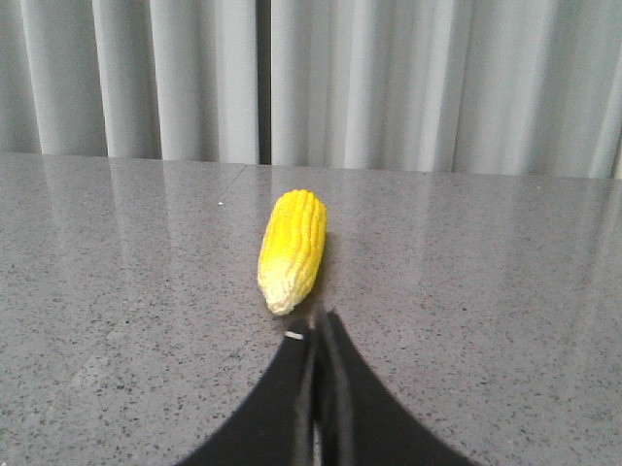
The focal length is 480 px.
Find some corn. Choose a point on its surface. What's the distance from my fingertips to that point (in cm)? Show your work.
Where the fingertips would meet: pixel (320, 352), depth ≈ 11.7 cm
Corn: pixel (293, 248), depth ≈ 33.9 cm
Ahead = object depth − fingertip depth = 33.9 − 11.7 = 22.2 cm
Right of the fingertips ≈ -1.4 cm
Down from the fingertips ≈ -1.3 cm
Straight-line distance = √(ahead² + right² + down²) = √(22.2² + (-1.4)² + (-1.3)²) = 22.3 cm
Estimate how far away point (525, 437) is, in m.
0.234
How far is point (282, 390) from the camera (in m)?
0.081
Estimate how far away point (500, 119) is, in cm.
71.2
